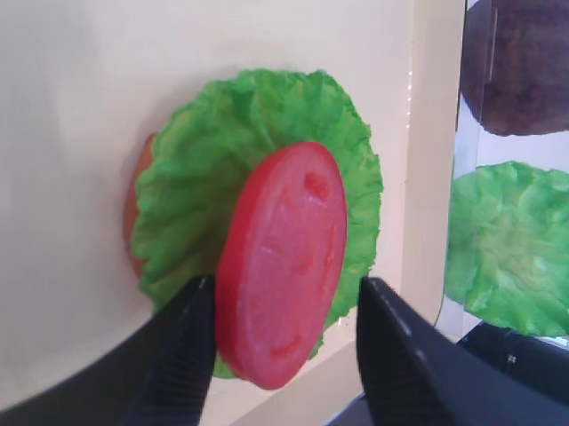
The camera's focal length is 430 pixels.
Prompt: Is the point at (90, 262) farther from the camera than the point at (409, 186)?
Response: nope

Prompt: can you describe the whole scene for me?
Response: two dark gripper fingers reach in from the bottom with a red tomato slice between them, above a ruffled green lettuce leaf that has something reddish-brown peeking out from under it. off to the right, past a pale edge, there's another green leaf and a dark brown round piece. it looks like pretend food for building a burger.

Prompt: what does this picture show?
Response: a gripper is holding a red toy tomato slice over a piece of green toy lettuce on a pale surface.

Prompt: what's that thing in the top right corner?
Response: it's a dark brown round piece that looks like a toy burger patty.

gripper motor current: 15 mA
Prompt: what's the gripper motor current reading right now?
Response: it's 15 mA

